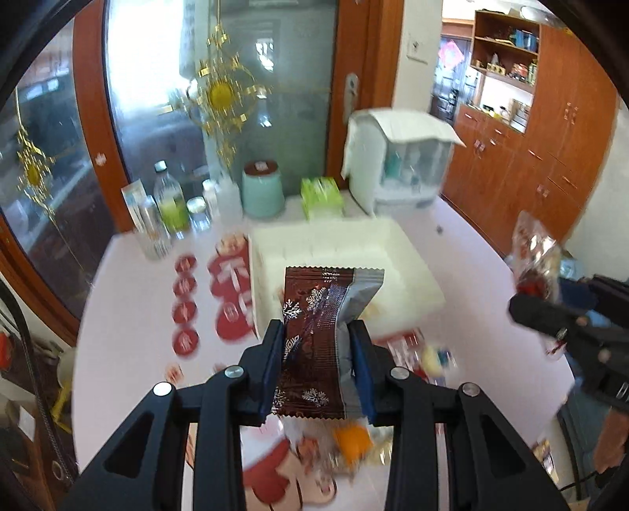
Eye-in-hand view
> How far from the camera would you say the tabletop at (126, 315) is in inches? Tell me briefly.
Looks like 15.9 inches.
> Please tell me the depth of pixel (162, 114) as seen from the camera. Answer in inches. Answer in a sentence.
I'd estimate 16.8 inches.
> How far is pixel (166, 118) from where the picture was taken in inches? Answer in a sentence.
Its depth is about 17.3 inches.
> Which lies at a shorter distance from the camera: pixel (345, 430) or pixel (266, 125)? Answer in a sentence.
Pixel (345, 430) is closest.
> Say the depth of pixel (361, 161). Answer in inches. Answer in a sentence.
That's 23.2 inches.
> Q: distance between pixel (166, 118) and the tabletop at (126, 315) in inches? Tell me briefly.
About 18.8 inches apart.
